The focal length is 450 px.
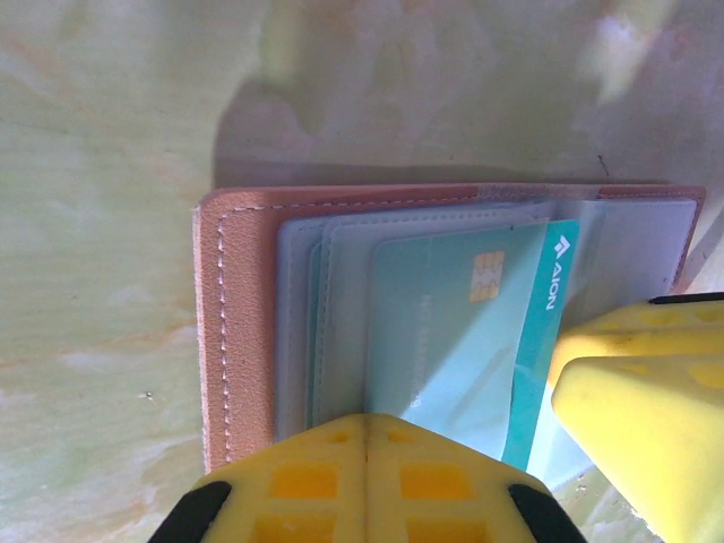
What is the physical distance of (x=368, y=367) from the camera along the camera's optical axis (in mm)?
88

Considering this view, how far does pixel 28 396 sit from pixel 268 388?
0.037 meters

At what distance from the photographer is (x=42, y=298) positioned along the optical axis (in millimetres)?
64

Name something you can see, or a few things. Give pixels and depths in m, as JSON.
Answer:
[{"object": "teal credit card", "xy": [453, 329], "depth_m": 0.096}]

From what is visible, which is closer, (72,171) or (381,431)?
(72,171)

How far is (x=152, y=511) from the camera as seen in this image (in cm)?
8.5

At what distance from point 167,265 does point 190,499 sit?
35 millimetres

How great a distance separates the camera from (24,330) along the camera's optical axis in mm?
64

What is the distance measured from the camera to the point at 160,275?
7.2 cm

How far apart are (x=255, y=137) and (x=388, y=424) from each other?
0.187ft

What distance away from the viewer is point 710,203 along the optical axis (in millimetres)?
163

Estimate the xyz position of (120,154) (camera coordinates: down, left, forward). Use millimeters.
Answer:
(-17, 35, 63)

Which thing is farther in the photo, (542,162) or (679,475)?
(542,162)

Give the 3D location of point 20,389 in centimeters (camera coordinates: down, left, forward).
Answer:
(1.8, 5.2, 6.7)

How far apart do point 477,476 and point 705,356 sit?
6.5 centimetres

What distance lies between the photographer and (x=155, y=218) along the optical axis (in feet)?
0.225

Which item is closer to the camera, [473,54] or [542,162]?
[473,54]

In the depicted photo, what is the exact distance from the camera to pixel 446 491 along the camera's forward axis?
2.75 inches
